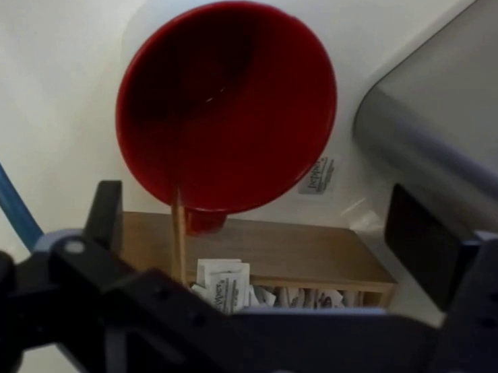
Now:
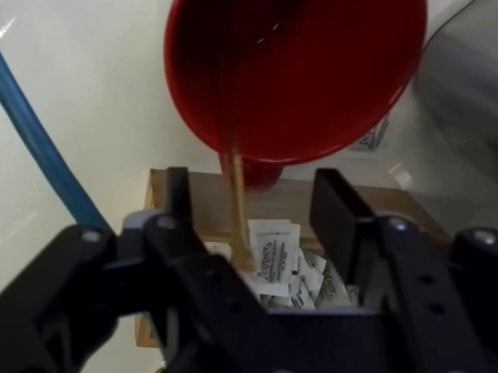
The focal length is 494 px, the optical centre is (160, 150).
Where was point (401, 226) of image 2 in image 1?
on the gripper
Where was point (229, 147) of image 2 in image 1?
[174, 199]
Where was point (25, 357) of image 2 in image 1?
on the gripper
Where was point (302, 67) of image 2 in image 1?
[247, 124]
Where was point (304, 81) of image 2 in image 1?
[247, 138]
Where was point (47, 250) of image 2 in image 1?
on the gripper
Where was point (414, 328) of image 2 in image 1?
on the gripper
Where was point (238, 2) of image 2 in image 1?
[193, 64]
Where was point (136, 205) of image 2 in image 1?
hidden
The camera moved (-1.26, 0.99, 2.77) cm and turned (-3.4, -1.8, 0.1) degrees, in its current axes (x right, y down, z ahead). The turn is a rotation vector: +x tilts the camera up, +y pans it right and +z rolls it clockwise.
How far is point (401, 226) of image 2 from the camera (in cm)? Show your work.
In image 1: it moves with the camera, so can't triangulate
Estimated depth ~ 12.5 cm
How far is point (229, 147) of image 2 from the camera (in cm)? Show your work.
In image 1: (174, 199)
Lens distortion: small
With the camera's turn undone = (174, 199) rotated by (3.4, 1.8, -0.1) degrees = (190, 170)
Parallax in x = 190 - 229 = -39 px
Pixels from centre = 190 - 160 = 30 px
Depth = (focal length * move right - pixels from centre * move ahead) / parallax = (494 * (-1.26) - 30 * 2.77) / (-39) = (-622.44 - 83.1) / (-39) = -705.54 / (-39) = 18.1 cm
